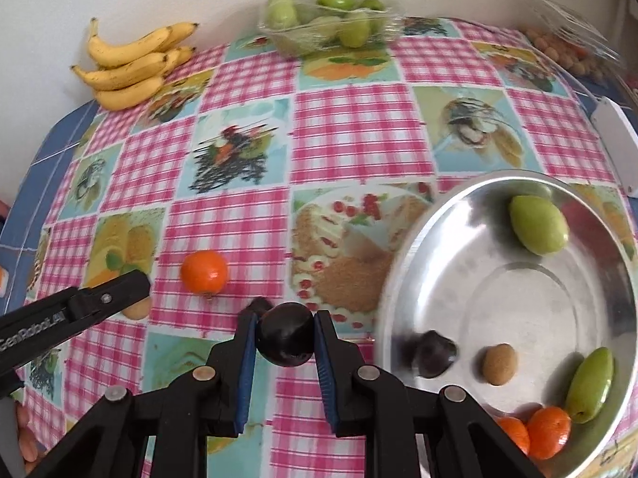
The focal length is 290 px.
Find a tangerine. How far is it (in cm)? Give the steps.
Location: (203, 269)
Edge pixels: (196, 293), (212, 250)
Size in pixels = √((212 - 196)² + (293 - 250)²) = 46 px
Physical size ≈ 3.3 cm
Depth = focal length · physical size / size in pixels = 290 · 3.3 / 46 = 20.8 cm
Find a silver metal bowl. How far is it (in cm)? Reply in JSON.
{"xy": [461, 279], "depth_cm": 17.0}
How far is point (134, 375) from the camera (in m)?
0.211
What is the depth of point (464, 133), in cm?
21.1
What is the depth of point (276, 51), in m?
0.342
